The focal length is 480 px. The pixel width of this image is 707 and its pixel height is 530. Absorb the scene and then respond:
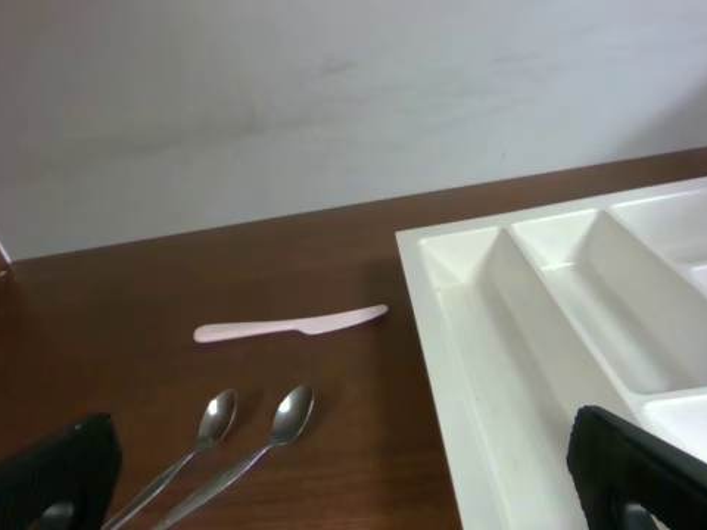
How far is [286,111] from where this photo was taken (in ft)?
1.89

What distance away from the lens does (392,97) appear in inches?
22.31

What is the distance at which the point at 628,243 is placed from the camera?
36.3 cm

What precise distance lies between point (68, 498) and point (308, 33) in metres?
0.55

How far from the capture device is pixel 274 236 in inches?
23.16

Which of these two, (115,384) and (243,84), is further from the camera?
(243,84)

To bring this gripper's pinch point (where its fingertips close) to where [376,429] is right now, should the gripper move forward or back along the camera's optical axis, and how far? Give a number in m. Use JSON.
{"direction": "forward", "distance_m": 0.210}

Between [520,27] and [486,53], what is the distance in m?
0.04

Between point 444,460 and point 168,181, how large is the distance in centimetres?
50.5

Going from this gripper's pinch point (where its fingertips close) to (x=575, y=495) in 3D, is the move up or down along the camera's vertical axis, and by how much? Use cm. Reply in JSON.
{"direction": "down", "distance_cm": 8.6}

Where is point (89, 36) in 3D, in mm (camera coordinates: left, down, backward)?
(305, -264, -543)

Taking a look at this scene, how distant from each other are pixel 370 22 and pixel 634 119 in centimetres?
33.2

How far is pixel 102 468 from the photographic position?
3.50 inches

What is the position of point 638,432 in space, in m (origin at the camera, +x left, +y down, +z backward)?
(-0.047, 0.028, -0.079)

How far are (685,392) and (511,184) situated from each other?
0.39m

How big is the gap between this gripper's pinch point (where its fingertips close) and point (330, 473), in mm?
209

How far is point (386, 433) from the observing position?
0.30m

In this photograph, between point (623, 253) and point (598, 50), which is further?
point (598, 50)

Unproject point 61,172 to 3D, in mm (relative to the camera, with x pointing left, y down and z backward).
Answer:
(384, -121, -620)

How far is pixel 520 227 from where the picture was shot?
16.03 inches

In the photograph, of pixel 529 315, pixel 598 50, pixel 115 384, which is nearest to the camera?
pixel 529 315

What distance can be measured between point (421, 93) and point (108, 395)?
1.485ft

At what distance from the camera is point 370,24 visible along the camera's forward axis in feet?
1.74

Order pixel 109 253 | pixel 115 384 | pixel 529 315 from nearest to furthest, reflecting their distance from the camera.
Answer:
pixel 529 315 < pixel 115 384 < pixel 109 253

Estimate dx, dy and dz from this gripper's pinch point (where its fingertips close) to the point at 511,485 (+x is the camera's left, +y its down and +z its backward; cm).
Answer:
(-8.8, 8.6, -16.5)

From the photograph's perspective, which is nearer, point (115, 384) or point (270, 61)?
point (115, 384)

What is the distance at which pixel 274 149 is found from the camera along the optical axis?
1.965 feet
